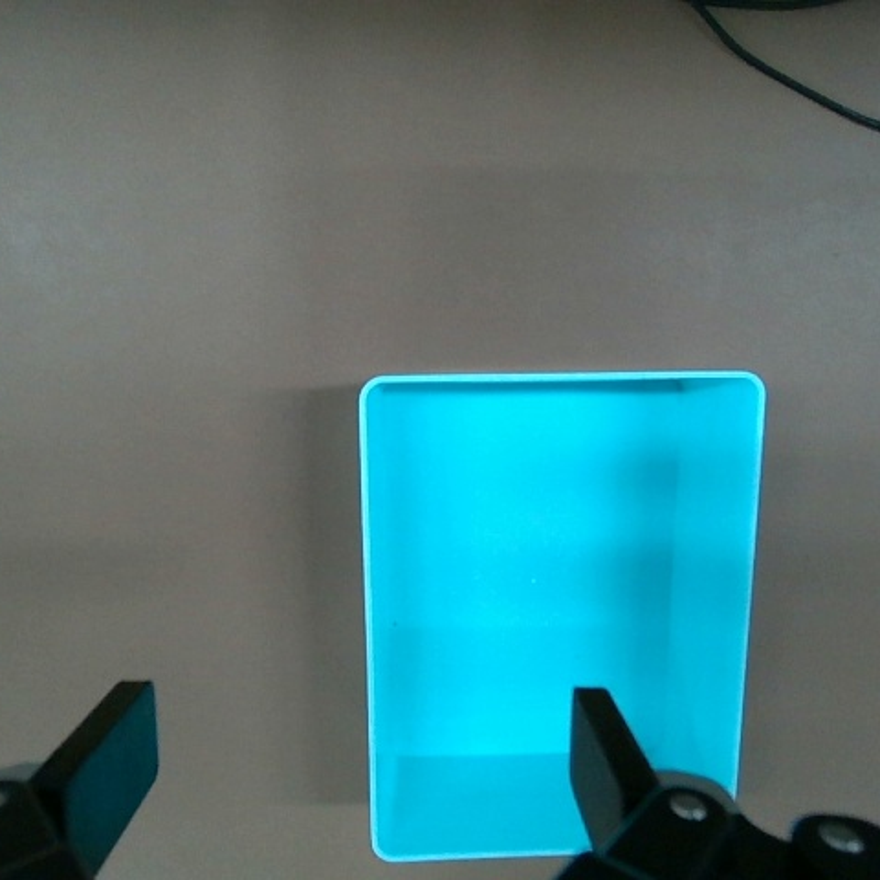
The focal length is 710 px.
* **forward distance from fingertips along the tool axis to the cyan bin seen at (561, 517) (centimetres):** 36
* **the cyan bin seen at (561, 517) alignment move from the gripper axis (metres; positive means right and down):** 0.12, 0.04
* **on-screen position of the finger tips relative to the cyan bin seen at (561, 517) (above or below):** below
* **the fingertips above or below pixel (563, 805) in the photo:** above
